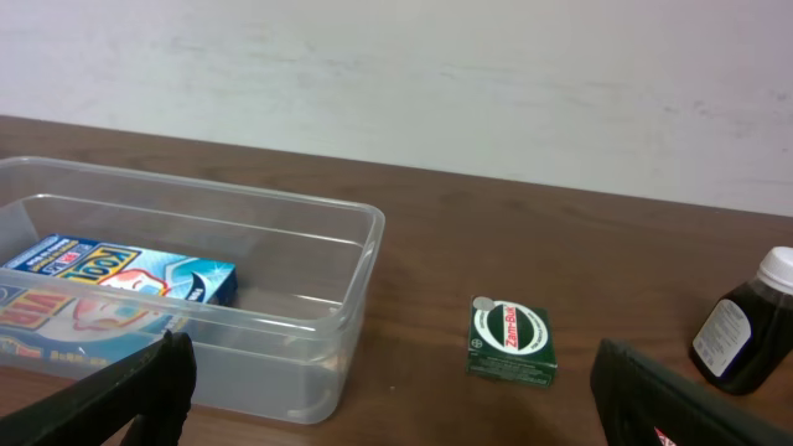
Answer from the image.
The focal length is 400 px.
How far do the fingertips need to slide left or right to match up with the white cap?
Estimate: 25 cm right.
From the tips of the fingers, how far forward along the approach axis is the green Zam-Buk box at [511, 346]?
About 16 cm, forward only.
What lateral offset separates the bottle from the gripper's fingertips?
About 25 cm right.
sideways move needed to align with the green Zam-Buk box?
That's 8 cm right.
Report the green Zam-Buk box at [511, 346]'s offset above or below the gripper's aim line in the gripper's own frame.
It's 13 cm down.
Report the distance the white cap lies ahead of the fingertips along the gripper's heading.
16 cm along the approach axis.
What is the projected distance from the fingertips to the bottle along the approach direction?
15 cm forward.
